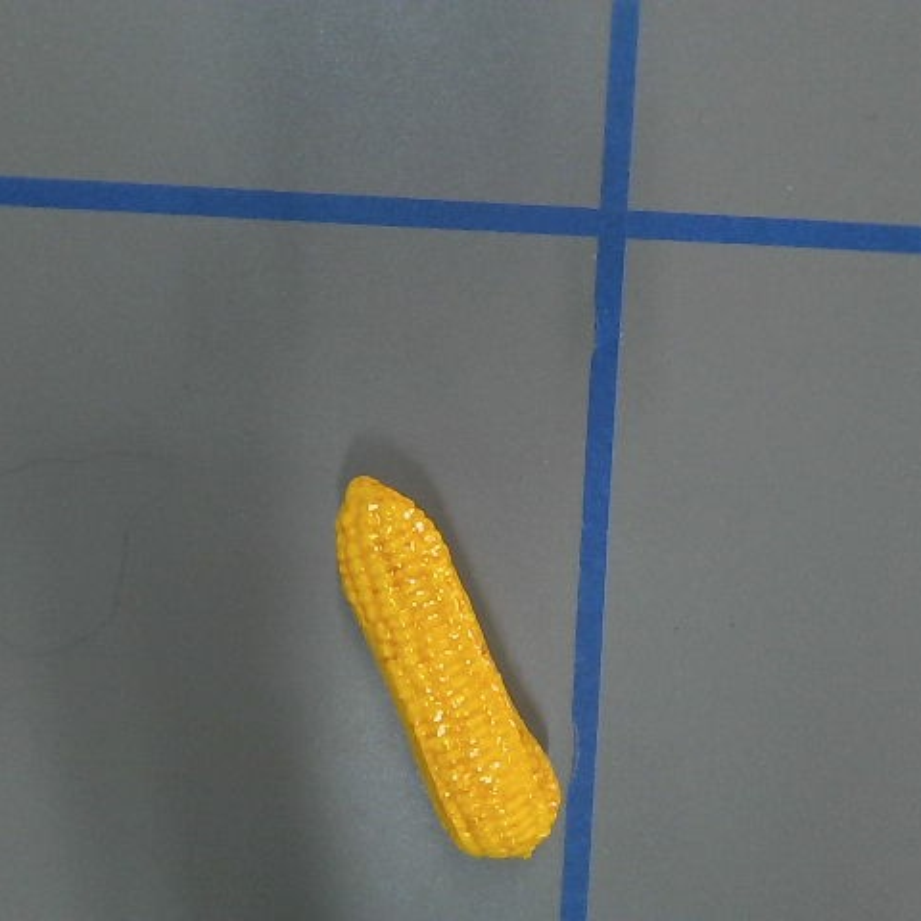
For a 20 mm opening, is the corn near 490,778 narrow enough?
no
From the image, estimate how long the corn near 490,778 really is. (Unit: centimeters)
13.6 cm
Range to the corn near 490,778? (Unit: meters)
0.288 m
